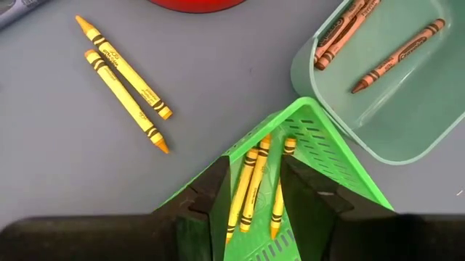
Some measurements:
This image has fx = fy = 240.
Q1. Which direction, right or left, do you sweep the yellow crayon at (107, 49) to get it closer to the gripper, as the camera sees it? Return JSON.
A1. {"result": "right"}

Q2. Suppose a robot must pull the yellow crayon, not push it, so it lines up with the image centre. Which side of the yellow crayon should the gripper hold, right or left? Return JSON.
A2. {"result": "right"}

